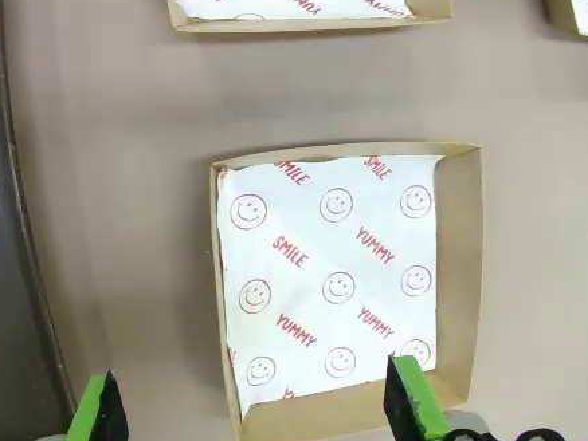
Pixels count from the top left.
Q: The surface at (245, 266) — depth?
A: Relative to the camera, the surface at (245, 266) sits at a depth of 23.9 cm.
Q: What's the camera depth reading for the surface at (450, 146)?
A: The depth of the surface at (450, 146) is 23.4 cm.
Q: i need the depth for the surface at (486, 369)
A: The surface at (486, 369) is at a depth of 28.7 cm.
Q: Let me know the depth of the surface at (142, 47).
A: Along the camera's viewing axis, the surface at (142, 47) is 21.1 cm out.
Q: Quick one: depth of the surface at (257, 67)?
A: As far as I can tell, the surface at (257, 67) is 22.4 cm from the camera.
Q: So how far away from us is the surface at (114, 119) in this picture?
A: Looking through the camera, the surface at (114, 119) is about 21.4 cm away.
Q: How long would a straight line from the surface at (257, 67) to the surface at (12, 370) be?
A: The distance from the surface at (257, 67) to the surface at (12, 370) is 20.1 cm.
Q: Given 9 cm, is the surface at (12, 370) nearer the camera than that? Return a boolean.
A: false
